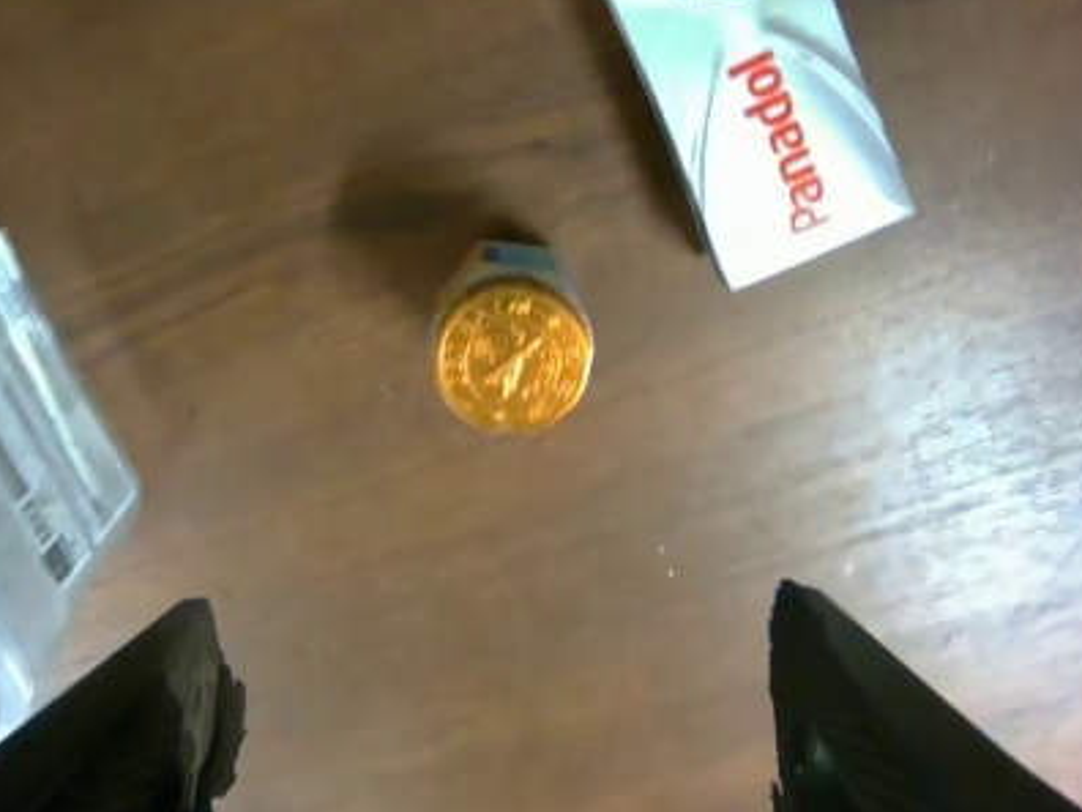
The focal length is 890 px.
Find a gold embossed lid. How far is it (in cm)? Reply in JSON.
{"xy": [512, 337], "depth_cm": 21.8}
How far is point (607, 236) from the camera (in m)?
0.262
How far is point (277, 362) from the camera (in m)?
0.279
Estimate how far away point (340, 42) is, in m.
0.249
